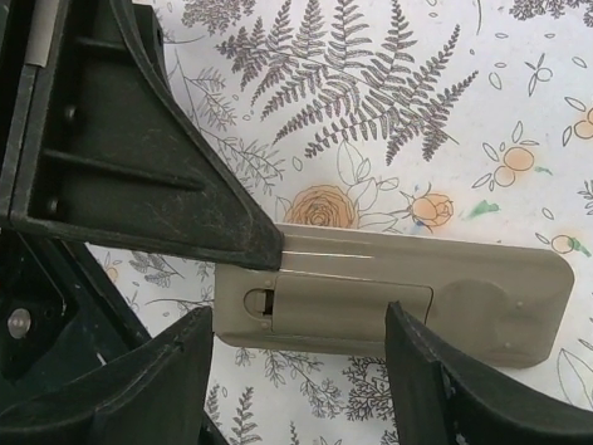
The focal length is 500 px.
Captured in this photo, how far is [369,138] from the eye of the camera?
0.837 ft

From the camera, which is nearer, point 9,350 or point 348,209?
point 348,209

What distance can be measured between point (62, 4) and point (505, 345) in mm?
188

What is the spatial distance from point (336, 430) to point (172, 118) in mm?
155

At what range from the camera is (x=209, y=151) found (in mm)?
165

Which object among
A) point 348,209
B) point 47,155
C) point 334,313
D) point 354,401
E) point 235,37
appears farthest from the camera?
point 235,37

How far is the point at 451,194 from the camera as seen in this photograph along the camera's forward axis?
231 mm

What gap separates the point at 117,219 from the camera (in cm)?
16.3

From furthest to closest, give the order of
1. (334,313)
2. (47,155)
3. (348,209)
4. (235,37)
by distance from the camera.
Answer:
1. (235,37)
2. (348,209)
3. (334,313)
4. (47,155)

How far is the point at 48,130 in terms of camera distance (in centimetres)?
15.0

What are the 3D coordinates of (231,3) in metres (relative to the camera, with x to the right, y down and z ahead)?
(-0.040, -0.136, 0.317)

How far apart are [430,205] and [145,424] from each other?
180 millimetres

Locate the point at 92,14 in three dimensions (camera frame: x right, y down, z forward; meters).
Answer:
(-0.066, -0.067, 0.163)

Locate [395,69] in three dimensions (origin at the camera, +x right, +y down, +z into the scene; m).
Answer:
(0.051, -0.078, 0.259)

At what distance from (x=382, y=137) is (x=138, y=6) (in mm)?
125

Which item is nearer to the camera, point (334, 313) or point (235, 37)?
point (334, 313)

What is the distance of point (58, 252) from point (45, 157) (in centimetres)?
20.1

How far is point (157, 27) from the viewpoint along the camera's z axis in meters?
0.217

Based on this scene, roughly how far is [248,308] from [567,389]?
0.132m

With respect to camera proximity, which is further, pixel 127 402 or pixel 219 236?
pixel 219 236

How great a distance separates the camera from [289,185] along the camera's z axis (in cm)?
26.7

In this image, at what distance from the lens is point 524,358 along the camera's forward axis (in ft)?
0.605

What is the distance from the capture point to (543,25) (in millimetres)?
233
